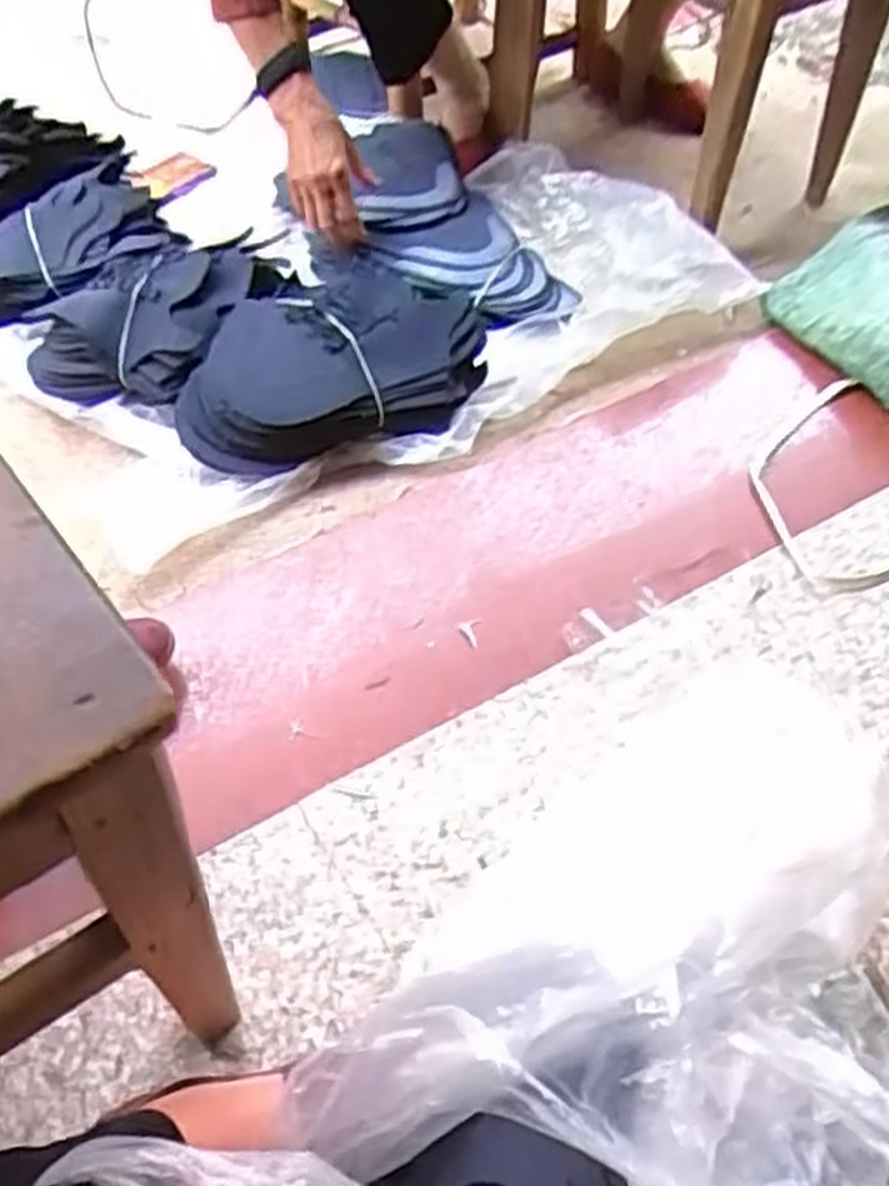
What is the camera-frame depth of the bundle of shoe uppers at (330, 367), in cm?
99.7
